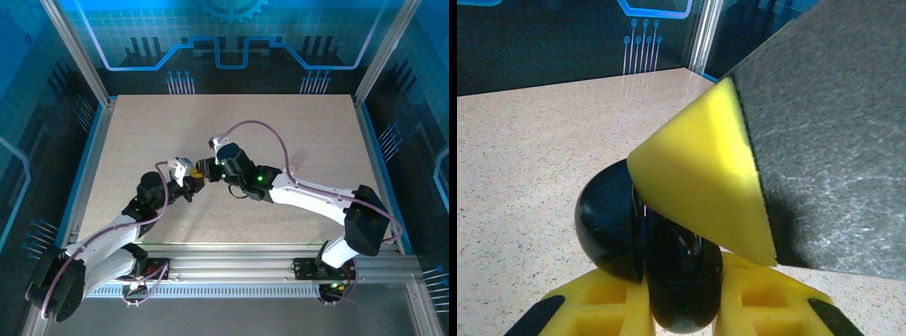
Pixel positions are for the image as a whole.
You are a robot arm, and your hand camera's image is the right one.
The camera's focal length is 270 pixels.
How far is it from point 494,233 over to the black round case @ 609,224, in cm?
Approximately 29.2 centimeters
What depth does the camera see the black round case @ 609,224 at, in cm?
Approximately 5.8 centimeters
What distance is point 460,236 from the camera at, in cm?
Approximately 27.1 centimeters
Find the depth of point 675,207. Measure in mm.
Approximately 61 millimeters
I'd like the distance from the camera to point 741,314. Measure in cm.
Approximately 5.6 centimeters
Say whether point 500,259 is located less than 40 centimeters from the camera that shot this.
Yes
